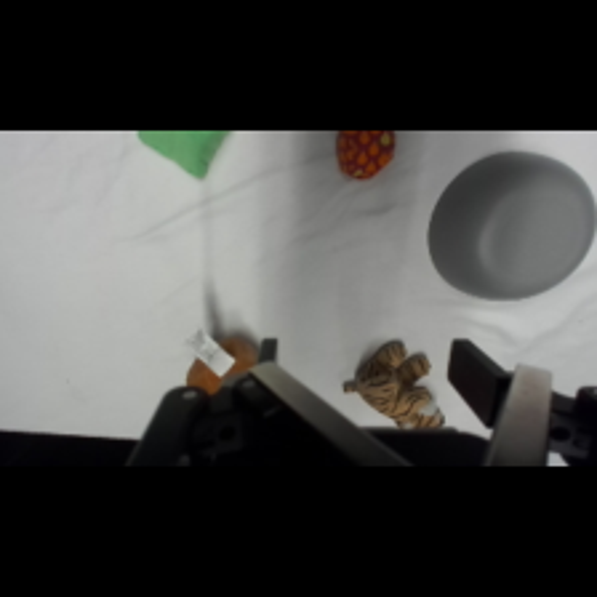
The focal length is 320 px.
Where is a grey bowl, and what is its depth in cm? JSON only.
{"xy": [510, 227], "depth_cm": 33.3}
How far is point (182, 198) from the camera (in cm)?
39.2
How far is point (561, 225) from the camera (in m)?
0.328
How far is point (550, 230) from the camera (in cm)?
33.0
